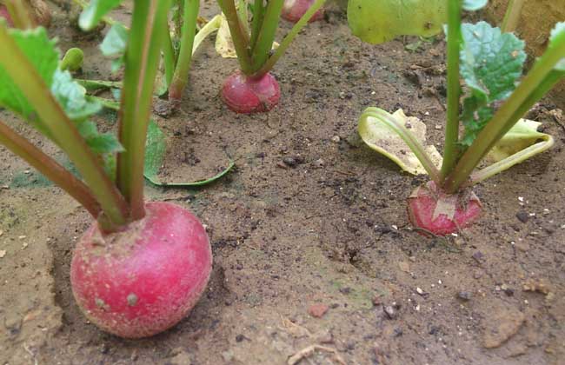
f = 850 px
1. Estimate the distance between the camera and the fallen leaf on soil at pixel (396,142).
About 35.4 centimeters.
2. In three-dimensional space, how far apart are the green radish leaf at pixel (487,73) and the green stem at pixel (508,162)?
Best guess: 3.6 centimeters.
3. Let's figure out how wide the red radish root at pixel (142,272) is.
Around 4.0 centimeters, I'd say.
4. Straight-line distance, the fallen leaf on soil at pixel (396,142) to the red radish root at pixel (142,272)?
Somewhere around 13.4 centimeters.
